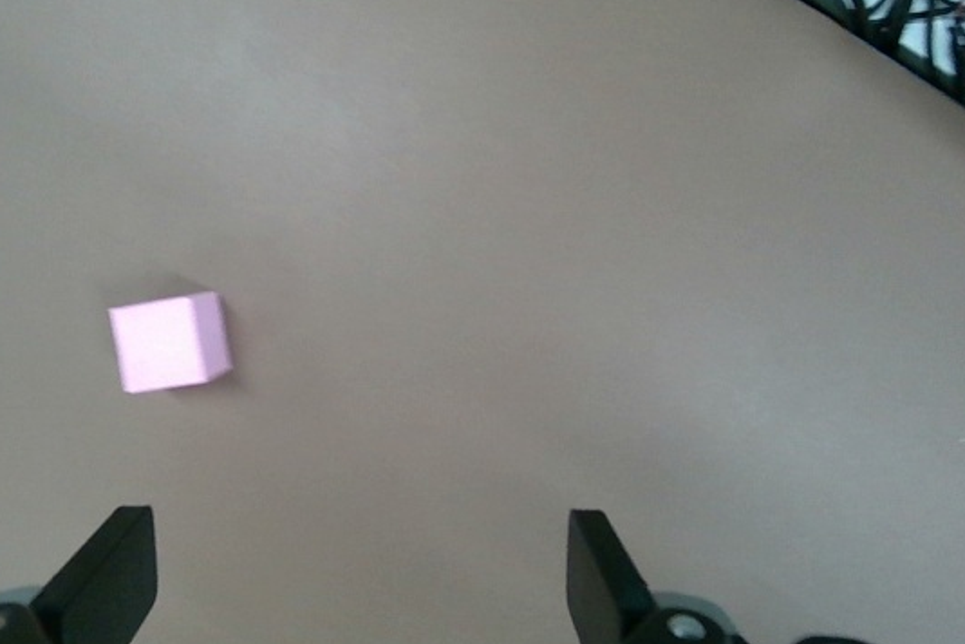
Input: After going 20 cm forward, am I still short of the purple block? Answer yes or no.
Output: Yes
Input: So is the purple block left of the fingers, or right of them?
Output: Left
